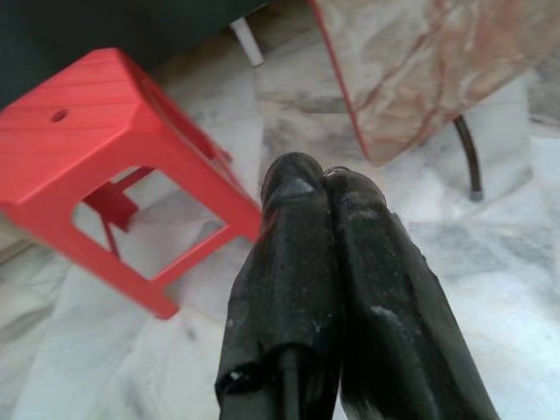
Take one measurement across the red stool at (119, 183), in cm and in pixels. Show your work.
Actual span ~ 35.8 cm
Edge pixels: (55, 248), (187, 117)
Span in pixels = sqrt((187 - 55)**2 + (248 - 117)**2) = 186 px
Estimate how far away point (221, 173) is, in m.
0.76
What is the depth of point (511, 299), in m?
0.71
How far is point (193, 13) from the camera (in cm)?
96.1
